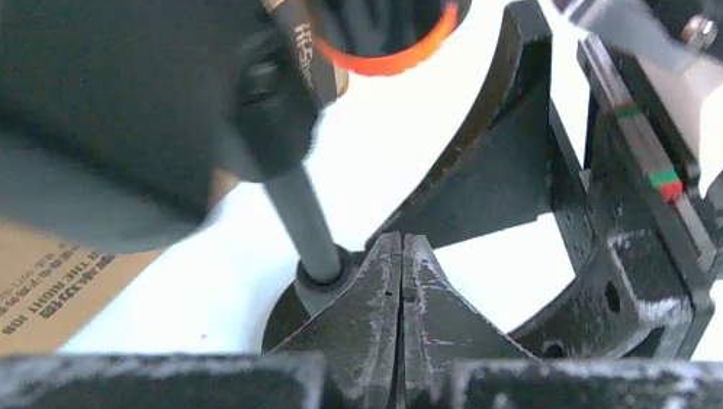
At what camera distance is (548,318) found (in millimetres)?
165

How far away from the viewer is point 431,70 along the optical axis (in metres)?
0.418

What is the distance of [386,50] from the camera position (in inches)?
5.05

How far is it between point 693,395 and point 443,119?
377 millimetres

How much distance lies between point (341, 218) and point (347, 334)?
0.292 metres

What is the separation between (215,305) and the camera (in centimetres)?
36.7

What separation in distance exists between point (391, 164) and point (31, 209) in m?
0.334

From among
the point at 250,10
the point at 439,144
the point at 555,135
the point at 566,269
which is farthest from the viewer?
the point at 439,144

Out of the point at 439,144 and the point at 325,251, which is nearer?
the point at 325,251

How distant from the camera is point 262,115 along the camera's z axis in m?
0.109

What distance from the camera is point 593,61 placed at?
17.3 cm

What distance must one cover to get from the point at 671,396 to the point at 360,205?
1.152 feet

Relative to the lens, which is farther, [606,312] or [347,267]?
[347,267]

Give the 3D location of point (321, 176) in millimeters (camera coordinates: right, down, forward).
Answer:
(-24, -18, 394)

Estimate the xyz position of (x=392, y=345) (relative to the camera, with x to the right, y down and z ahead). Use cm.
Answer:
(0.4, 1.9, 8.5)

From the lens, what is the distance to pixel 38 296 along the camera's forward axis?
12.13 inches

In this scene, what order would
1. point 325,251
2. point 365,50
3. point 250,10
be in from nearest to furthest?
point 250,10 → point 365,50 → point 325,251

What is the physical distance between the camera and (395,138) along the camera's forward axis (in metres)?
0.399

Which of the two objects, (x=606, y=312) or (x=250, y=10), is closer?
(x=250, y=10)

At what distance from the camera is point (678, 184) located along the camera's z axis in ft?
0.463

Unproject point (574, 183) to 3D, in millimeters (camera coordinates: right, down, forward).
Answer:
(71, -7, 204)

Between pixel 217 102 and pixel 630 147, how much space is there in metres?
0.109

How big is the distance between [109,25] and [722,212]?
15.7 cm
